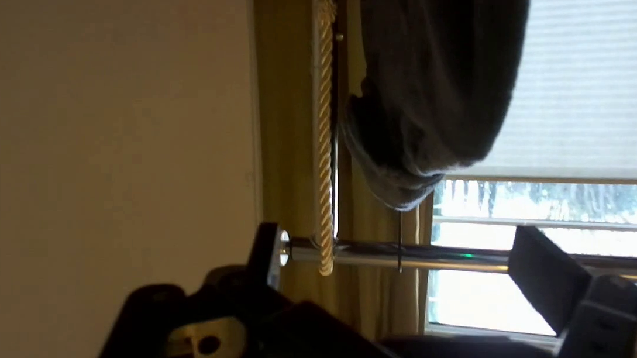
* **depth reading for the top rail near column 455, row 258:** 396mm
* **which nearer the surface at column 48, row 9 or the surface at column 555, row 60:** the surface at column 555, row 60
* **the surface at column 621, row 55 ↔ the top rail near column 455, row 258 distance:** 1028mm
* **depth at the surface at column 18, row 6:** 1378mm
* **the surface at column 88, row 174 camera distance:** 1444mm
